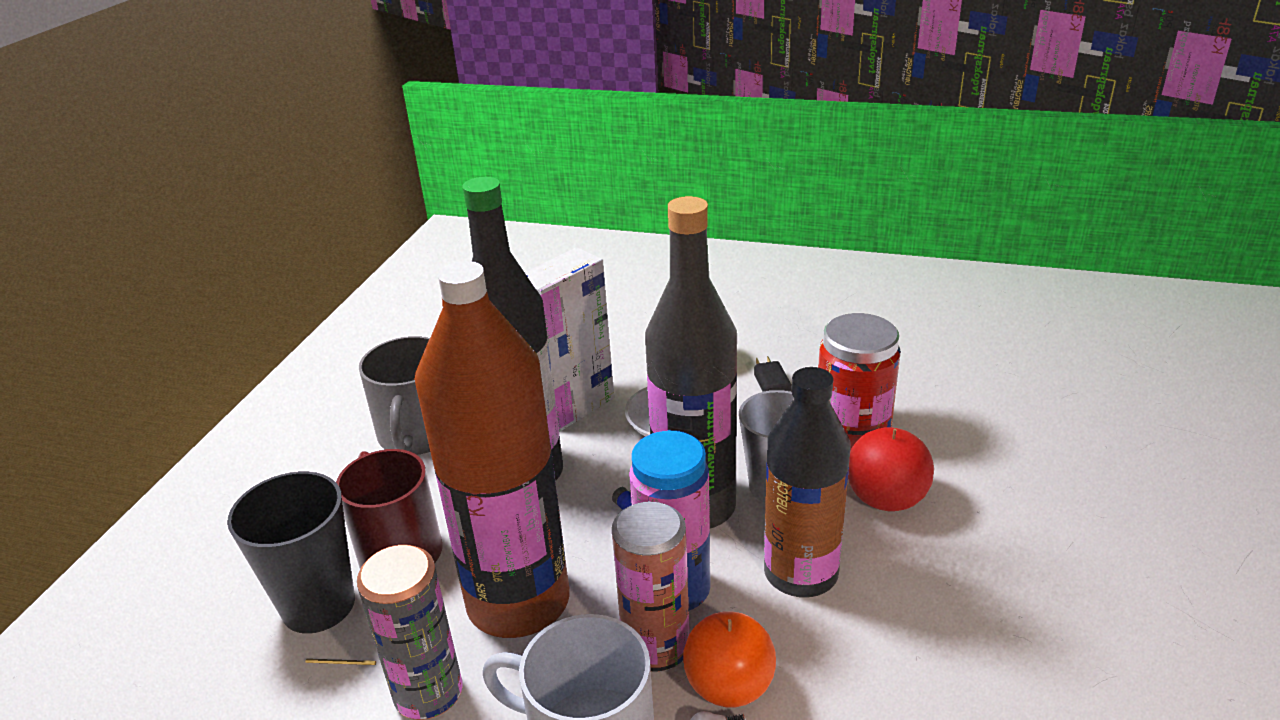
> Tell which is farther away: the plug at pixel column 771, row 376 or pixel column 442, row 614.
the plug at pixel column 771, row 376
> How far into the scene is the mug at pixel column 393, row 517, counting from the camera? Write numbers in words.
eighty centimetres
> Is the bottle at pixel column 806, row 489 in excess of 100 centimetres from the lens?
no
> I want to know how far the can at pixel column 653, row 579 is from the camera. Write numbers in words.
sixty-eight centimetres
